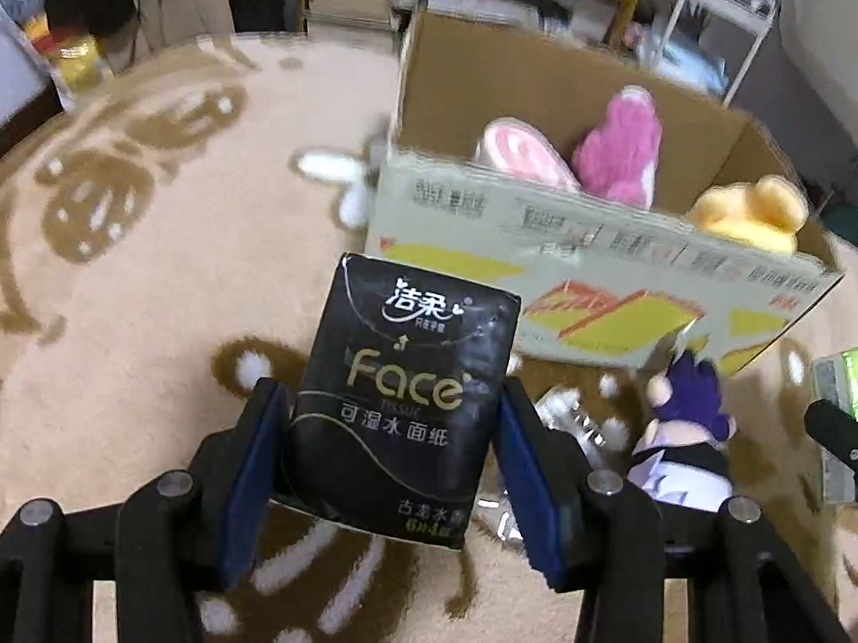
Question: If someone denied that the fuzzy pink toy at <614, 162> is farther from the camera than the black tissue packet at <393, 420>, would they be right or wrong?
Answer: Wrong.

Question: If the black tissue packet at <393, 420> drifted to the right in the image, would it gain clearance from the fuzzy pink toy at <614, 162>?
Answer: No.

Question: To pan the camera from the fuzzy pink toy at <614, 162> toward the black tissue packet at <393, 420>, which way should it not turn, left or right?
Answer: Right.

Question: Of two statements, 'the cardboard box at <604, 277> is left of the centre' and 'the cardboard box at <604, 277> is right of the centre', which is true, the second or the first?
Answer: The second.

